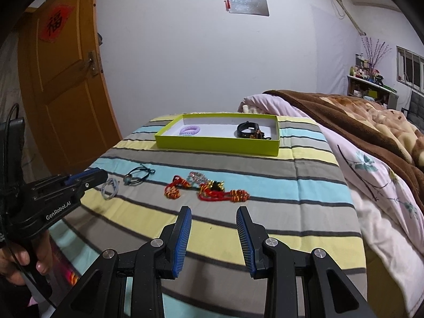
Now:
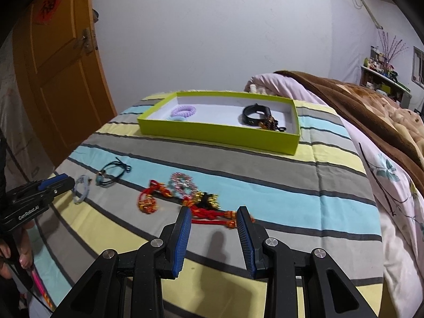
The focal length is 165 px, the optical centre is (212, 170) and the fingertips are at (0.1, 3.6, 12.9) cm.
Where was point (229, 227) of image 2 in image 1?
[233, 201]
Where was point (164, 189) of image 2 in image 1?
[184, 182]
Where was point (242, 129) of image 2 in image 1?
[237, 140]
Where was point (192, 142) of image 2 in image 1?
[199, 152]
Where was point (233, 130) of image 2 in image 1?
[230, 141]
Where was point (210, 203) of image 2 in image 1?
[219, 187]
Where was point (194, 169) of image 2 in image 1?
[204, 169]
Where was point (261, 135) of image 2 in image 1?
[251, 143]
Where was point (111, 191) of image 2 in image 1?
[139, 188]
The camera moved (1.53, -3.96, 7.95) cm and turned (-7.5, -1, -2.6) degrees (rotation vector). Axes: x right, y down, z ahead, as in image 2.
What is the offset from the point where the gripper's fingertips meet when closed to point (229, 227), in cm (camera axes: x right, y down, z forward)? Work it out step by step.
In image 1: (233, 201)
Lens distortion: small
Without the rotation = (233, 201) rotated by (7.5, 1, 2.6) degrees = (235, 180)
Parallax in y = 180 − 227 = -47 px
Pixels from centre = 180 − 170 = 10 px
Depth = (focal length × move down − pixels from centre × move ahead) / parallax = (165 × (-3.96) − 10 × 7.95) / (-47) = (-653.4 − 79.5) / (-47) = -732.9 / (-47) = 15.6 cm
Right of the camera ≈ 1.7 cm
Down from the camera ≈ 5.8 cm
Offset = (right, down, depth) − fingertips = (1.7, 5.8, 15.6) − (0.1, 3.6, 12.9) = (1.6, 2.2, 2.7) cm
Between the fingers? no
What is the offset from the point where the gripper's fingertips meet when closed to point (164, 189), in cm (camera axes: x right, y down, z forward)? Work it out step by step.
In image 1: (184, 182)
Lens distortion: small
Without the rotation = (184, 182) rotated by (7.5, 1, 2.6) degrees = (187, 159)
Parallax in y = 159 − 189 = -30 px
Pixels from centre = 159 − 170 = -11 px
Depth = (focal length × move down − pixels from centre × move ahead) / parallax = (165 × (-3.96) − (-11) × 7.95) / (-30) = (-653.4 − (-87.45)) / (-30) = -565.95 / (-30) = 18.9 cm
Right of the camera ≈ -5.8 cm
Down from the camera ≈ 2.3 cm
Offset = (right, down, depth) − fingertips = (-5.8, 2.3, 18.9) − (0.1, 3.6, 12.9) = (-5.9, -1.3, 6.0) cm
Between the fingers? no
